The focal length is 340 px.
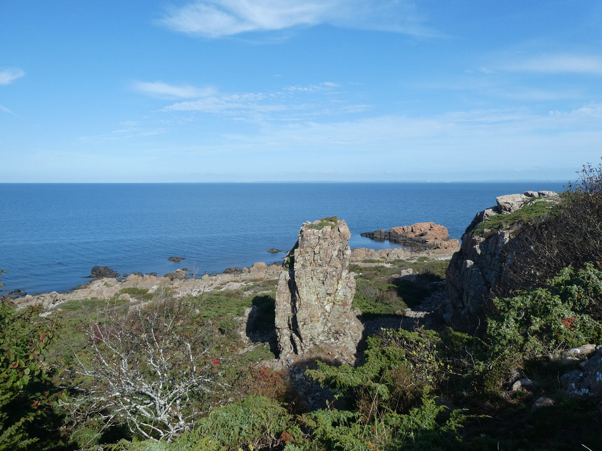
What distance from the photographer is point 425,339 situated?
11078mm

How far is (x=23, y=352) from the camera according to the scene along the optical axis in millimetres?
7441

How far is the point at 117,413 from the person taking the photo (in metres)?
8.97

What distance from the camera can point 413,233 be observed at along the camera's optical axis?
79.6 metres

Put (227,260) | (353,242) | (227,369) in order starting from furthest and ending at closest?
(353,242), (227,260), (227,369)

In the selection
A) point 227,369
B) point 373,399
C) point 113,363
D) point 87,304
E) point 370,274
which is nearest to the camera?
point 373,399

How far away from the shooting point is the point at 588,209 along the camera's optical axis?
13.7m

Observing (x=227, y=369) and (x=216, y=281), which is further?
(x=216, y=281)

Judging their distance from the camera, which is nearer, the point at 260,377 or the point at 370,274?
the point at 260,377

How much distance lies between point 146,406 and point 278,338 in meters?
12.2

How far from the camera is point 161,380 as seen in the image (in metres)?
8.20

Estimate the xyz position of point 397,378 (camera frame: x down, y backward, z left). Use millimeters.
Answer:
(4243, -9352, -2666)

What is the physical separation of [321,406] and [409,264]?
33114 mm

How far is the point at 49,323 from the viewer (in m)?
9.60

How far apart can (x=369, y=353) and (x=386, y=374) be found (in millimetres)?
1833

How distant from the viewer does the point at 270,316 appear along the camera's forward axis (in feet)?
84.2

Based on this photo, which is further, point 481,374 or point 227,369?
point 227,369

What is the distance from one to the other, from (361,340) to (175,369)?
1287 cm

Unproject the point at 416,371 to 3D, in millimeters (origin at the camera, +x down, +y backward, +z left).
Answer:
(4282, -9906, -3381)

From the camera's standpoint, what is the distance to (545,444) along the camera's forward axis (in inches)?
246

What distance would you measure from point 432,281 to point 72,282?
1901 inches

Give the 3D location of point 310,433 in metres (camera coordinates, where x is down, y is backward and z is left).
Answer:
(5.13, -8.33, -0.23)

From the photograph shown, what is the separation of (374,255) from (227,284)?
24.5m
